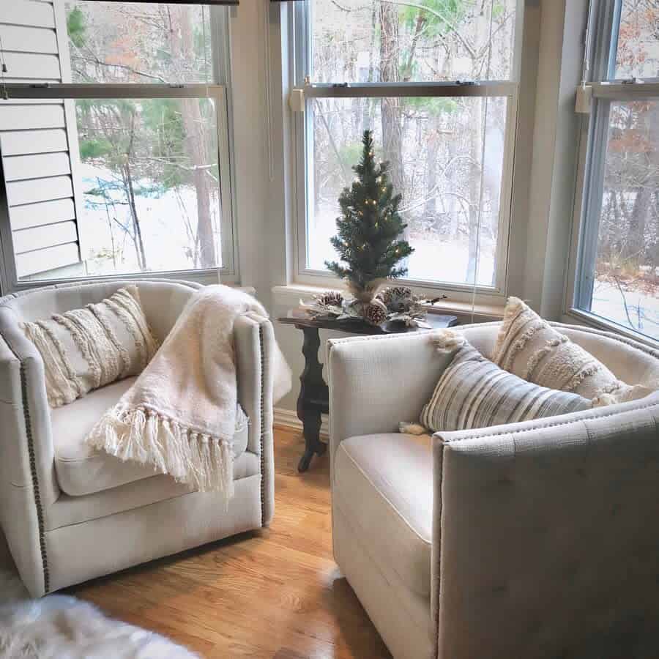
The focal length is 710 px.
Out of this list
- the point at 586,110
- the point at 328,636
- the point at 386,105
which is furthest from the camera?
the point at 386,105

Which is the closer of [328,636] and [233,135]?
[328,636]

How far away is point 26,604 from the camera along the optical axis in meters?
2.02

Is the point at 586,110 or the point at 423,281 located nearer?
the point at 586,110

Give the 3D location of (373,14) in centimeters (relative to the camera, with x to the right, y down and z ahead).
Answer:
(17, -121, 273)

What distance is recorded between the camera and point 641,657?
1727 millimetres

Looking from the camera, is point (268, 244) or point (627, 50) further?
point (268, 244)

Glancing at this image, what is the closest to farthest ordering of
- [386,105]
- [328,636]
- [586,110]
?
[328,636], [586,110], [386,105]

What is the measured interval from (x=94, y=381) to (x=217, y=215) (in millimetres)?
1059

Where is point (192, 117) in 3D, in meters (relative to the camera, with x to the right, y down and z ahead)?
(-0.58, -0.89, 2.99)

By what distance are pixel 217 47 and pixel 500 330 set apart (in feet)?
5.70

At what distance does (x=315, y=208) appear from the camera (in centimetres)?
310

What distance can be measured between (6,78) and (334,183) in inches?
52.7

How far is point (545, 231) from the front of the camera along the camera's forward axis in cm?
255

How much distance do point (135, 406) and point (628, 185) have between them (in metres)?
1.69

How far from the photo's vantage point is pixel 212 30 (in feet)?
9.55

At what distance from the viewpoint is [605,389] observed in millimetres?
1748

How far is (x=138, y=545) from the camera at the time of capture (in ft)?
7.02

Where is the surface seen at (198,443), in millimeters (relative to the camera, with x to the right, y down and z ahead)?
(-385, 334, 2082)

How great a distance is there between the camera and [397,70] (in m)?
2.74

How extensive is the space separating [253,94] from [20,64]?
2.97 ft

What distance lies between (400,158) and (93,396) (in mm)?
1476

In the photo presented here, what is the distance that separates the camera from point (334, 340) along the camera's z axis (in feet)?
6.58
